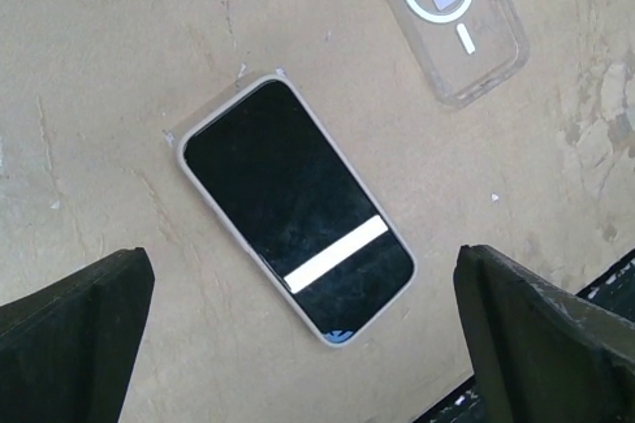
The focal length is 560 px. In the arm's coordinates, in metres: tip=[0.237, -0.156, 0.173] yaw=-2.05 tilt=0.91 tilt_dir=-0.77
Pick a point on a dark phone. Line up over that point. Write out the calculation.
Dark phone: at (267, 165)
Going straight down, the gripper lands at: (210, 216)
Offset right in the picture ≈ 0.027 m
Offset up in the picture ≈ 0.028 m
Picture right, in the arm's axes = (cos(yaw), sin(yaw)) = (cos(-2.05), sin(-2.05)) = (-0.461, -0.887)
Picture up, in the arm's axes = (-sin(yaw), cos(yaw)) = (0.887, -0.461)
Move = offset right · picture right + offset up · picture up = 0.027 · (-0.461, -0.887) + 0.028 · (0.887, -0.461) = (0.012, -0.037) m
Goal = tip + move = (0.237, -0.156) + (0.012, -0.037) = (0.249, -0.193) m
Distance to move = √(0.012² + (-0.037)²) = 0.039 m
Already lined up (within 0.02 m)? 0.039 ≥ 0.02, so no
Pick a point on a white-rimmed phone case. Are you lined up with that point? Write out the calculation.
White-rimmed phone case: at (271, 77)
Going straight down, the gripper lands at: (210, 216)
Offset right in the picture ≈ 0.029 m
Offset up in the picture ≈ 0.075 m
Picture right, in the arm's axes = (cos(yaw), sin(yaw)) = (cos(-2.05), sin(-2.05)) = (-0.461, -0.887)
Picture up, in the arm's axes = (-sin(yaw), cos(yaw)) = (0.887, -0.461)
Move = offset right · picture right + offset up · picture up = 0.029 · (-0.461, -0.887) + 0.075 · (0.887, -0.461) = (0.053, -0.060) m
Goal = tip + move = (0.237, -0.156) + (0.053, -0.060) = (0.290, -0.216) m
Distance to move = √(0.053² + (-0.060)²) = 0.080 m
Lined up (within 0.02 m)? 0.080 ≥ 0.02, so no
